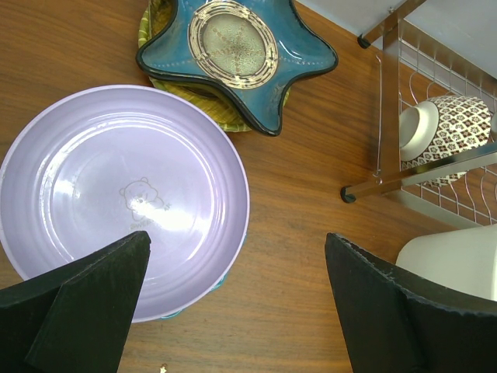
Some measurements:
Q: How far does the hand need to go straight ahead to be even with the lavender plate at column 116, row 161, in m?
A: 0.117 meters.
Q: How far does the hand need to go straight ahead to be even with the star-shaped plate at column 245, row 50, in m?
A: 0.256 meters.
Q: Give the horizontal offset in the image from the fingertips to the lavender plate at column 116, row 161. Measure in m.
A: Left 0.112 meters.
